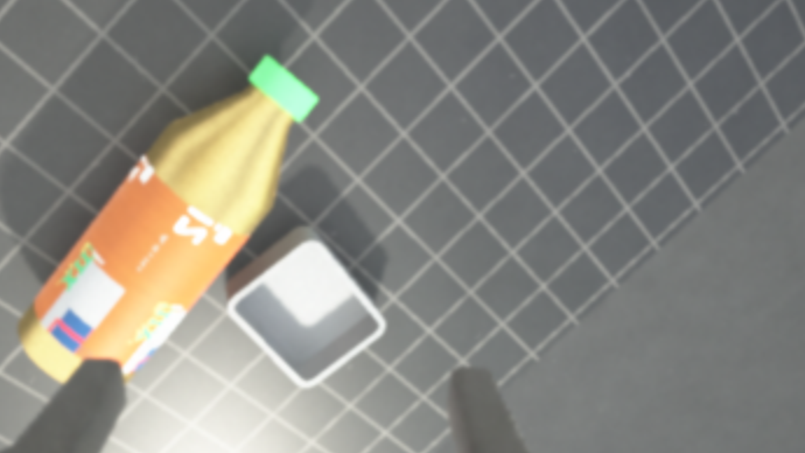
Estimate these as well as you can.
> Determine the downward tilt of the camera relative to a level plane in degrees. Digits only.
63
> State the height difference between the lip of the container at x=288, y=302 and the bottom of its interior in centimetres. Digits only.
2
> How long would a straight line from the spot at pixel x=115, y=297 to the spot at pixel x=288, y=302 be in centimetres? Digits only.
11
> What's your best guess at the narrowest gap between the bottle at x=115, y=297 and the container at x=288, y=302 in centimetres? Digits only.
2
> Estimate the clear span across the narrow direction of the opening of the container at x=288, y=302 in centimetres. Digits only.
6
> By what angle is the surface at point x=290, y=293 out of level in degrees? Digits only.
0
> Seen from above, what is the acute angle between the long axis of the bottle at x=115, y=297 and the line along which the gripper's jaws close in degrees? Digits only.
50
